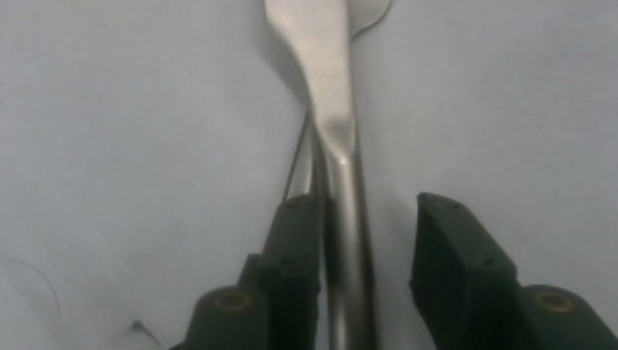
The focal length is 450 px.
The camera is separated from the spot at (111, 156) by 13 cm.
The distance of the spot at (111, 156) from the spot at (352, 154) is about 7 cm.
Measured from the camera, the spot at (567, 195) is 11 cm away.
